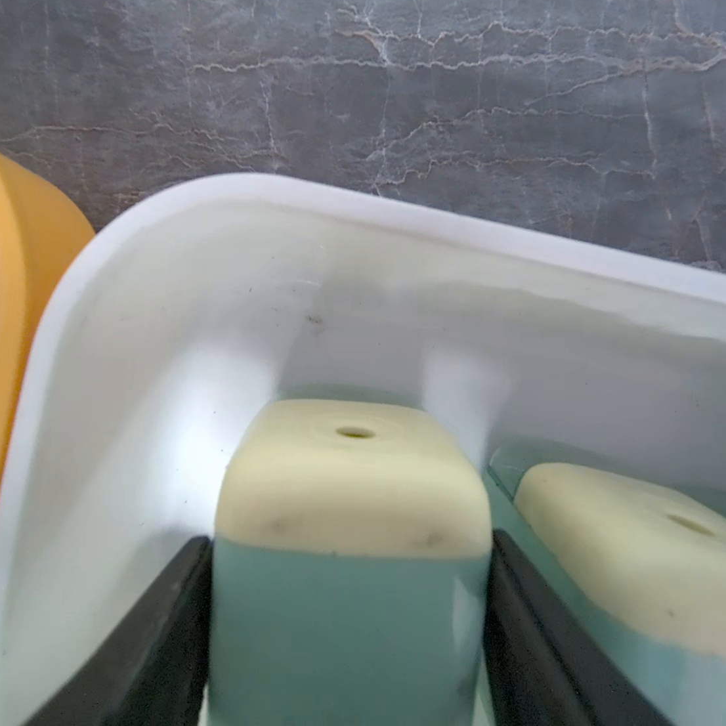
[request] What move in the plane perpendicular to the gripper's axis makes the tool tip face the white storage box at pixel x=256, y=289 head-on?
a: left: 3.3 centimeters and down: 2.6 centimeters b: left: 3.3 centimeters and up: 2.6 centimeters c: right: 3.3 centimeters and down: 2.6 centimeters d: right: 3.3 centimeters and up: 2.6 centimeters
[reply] b
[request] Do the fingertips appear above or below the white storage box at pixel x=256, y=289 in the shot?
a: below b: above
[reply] a
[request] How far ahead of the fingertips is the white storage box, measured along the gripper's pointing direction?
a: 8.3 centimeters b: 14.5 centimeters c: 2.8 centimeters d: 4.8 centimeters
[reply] a
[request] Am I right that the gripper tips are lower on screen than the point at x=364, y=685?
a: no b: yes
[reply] a
